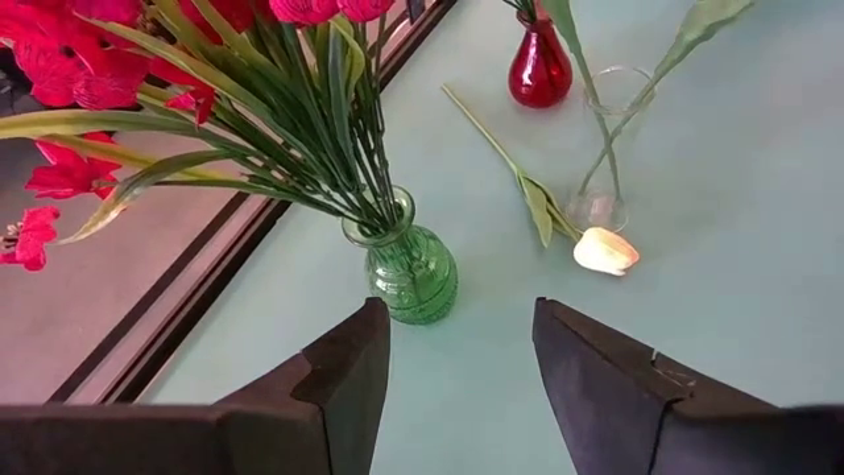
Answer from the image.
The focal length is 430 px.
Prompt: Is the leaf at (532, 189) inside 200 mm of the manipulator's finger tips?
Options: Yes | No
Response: No

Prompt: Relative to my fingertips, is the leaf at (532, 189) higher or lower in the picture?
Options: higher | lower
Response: higher

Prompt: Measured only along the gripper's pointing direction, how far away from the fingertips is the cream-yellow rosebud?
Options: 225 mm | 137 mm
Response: 225 mm

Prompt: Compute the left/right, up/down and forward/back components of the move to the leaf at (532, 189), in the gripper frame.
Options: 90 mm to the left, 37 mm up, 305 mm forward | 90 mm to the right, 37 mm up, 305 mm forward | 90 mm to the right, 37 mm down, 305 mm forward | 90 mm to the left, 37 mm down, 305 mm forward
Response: 90 mm to the right, 37 mm down, 305 mm forward

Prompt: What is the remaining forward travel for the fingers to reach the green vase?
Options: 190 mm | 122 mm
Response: 190 mm

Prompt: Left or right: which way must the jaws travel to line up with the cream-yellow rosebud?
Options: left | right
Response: right

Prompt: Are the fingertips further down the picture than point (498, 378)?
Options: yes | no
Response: no

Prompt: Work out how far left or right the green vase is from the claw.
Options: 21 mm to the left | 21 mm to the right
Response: 21 mm to the left

